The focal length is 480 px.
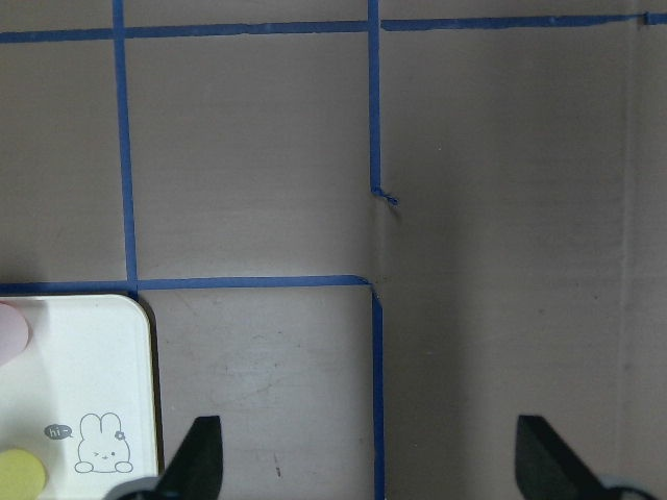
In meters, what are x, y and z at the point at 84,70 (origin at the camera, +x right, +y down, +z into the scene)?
(-0.238, -0.173, 0.458)

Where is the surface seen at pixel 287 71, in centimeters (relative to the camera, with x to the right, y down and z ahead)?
(-4.6, -17.1, 45.6)

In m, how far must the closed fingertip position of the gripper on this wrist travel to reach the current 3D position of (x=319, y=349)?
0.321

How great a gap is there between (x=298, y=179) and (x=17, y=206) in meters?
0.275

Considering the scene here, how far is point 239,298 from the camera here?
474 millimetres

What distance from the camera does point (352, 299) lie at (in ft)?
1.551

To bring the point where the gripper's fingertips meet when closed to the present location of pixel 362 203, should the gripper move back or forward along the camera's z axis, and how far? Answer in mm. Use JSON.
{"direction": "forward", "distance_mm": 305}

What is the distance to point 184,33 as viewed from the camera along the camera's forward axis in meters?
0.454

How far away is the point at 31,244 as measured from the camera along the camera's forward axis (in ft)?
1.547

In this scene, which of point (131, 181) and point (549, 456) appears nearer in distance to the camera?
point (549, 456)

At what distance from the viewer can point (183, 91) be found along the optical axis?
458mm

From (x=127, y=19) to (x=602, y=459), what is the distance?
24.90 inches

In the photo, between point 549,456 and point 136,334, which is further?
point 136,334

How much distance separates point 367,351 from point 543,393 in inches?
7.07

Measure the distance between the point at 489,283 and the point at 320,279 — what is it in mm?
164

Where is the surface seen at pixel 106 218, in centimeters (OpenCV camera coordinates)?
(-22.2, -3.3, 46.9)

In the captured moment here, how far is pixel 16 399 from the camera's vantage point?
0.483 metres

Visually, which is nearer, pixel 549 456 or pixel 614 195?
pixel 549 456

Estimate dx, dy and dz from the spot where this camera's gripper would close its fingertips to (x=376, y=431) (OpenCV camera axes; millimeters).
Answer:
(28, 123, 323)

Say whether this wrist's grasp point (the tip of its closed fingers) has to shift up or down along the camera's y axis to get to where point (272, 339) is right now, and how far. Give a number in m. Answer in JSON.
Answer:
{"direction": "down", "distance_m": 0.028}

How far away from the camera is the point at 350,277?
0.471 m

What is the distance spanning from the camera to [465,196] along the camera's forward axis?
463mm

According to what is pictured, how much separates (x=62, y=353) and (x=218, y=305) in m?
0.163

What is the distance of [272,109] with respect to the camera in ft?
1.505

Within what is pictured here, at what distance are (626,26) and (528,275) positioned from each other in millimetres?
250
